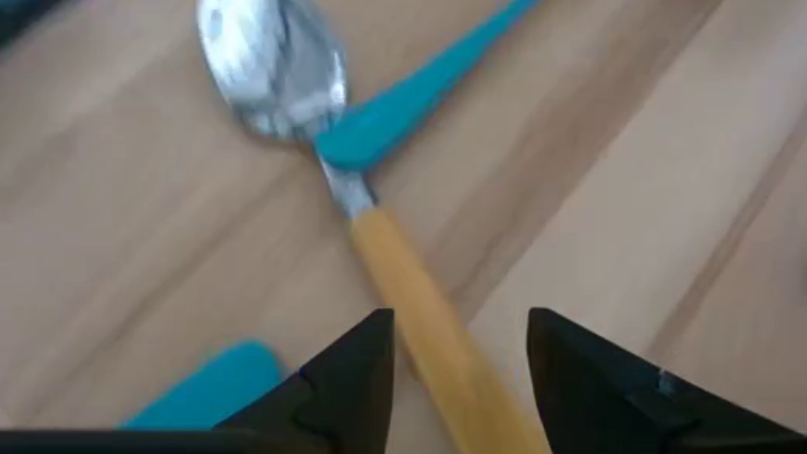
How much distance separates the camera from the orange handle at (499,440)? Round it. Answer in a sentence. From the viewpoint of this photo, the orange handle at (499,440) is 12 cm away.
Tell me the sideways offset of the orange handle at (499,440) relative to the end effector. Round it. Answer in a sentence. Relative to the jaws, the side-to-side position of the orange handle at (499,440) is 1 cm right.
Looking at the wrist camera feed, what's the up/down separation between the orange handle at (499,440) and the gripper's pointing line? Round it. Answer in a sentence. In gripper coordinates, the vertical delta from the gripper's pointing axis to the orange handle at (499,440) is 3 cm down.
